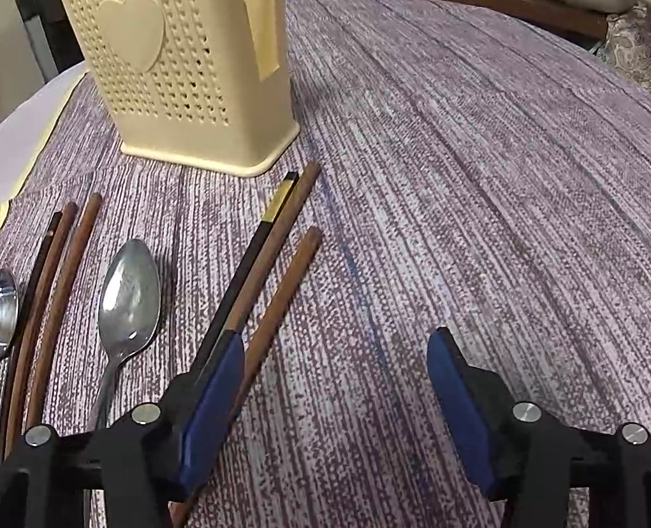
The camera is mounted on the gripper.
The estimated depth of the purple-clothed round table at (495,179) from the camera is 0.208 m.
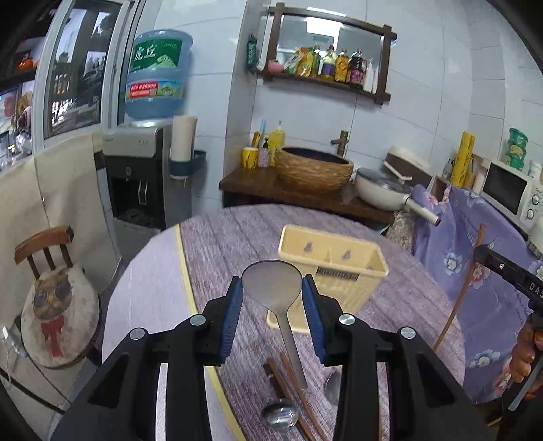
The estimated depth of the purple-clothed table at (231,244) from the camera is 0.488 m.
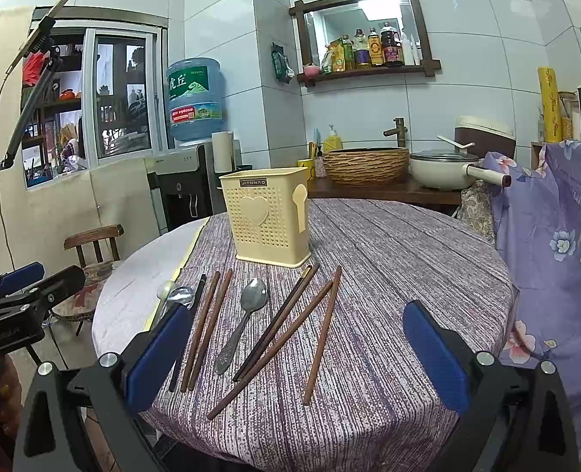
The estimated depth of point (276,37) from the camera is 1.077 m.
